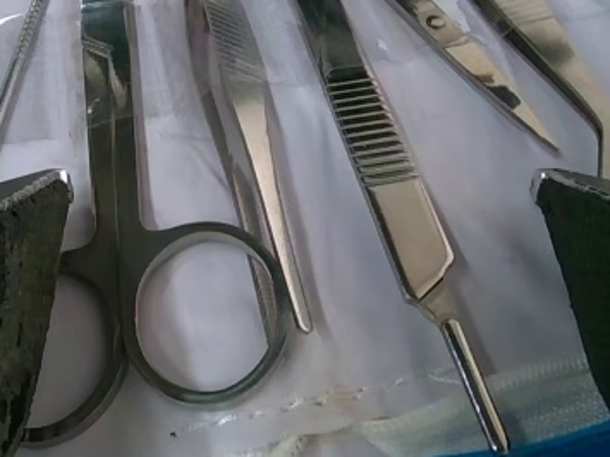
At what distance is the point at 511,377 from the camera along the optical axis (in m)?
0.095

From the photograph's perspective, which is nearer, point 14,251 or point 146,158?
point 14,251

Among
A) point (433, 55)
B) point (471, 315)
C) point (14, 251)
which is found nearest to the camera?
point (14, 251)

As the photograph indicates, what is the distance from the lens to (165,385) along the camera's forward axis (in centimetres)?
9.0

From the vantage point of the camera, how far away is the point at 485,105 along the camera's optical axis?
4.74 inches

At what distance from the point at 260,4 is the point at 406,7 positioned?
0.029 metres

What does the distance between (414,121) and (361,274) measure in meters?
0.031

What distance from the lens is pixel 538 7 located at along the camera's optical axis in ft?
0.438

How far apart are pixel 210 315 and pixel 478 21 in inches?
3.12

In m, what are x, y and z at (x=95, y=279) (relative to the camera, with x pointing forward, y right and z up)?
(0.099, -0.031, -0.007)

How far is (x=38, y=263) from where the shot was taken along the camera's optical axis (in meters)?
0.088

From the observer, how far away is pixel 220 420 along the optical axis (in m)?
0.091

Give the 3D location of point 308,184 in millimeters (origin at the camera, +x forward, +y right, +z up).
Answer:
(109, 0, 7)

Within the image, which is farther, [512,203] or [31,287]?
[512,203]

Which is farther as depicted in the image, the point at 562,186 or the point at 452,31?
the point at 452,31

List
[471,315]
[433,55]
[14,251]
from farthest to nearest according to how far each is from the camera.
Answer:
[433,55]
[471,315]
[14,251]

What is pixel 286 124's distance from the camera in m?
0.115

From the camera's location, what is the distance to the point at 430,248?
0.340 ft

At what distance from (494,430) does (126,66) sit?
0.278 feet

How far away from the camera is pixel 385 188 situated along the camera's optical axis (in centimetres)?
10.9

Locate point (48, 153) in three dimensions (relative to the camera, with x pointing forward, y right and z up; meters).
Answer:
(0.110, -0.043, 0.013)

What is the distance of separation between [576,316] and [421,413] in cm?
2.4
